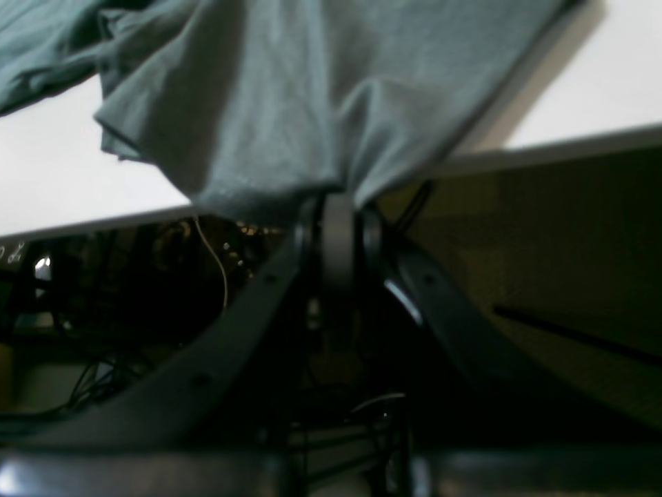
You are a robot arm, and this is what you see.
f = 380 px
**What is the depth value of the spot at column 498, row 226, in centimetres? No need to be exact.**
75 centimetres

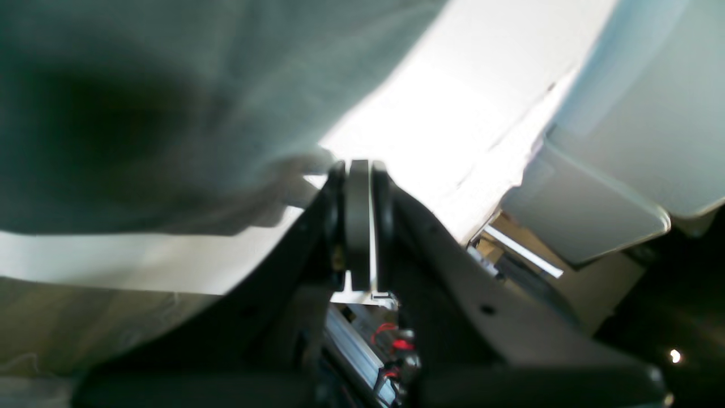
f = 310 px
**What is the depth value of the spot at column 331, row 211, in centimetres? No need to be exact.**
9 centimetres

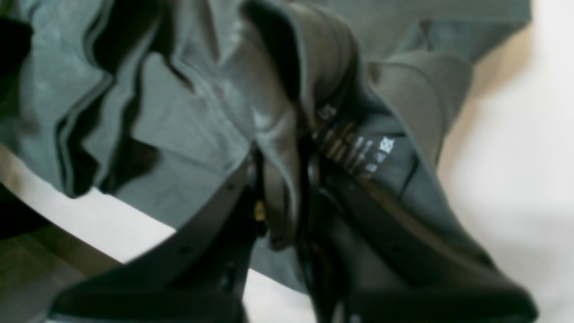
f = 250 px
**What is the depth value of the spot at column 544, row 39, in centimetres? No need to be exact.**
12 centimetres

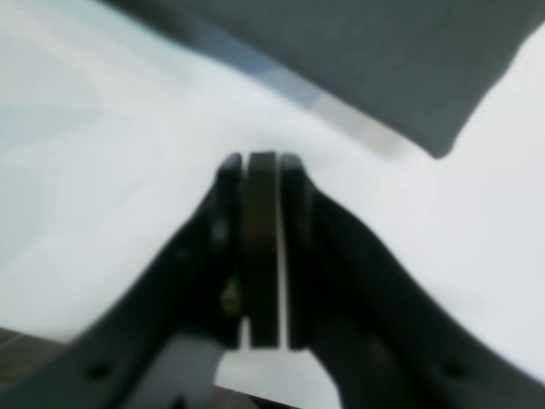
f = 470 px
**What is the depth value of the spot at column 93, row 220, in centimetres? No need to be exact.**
16 centimetres

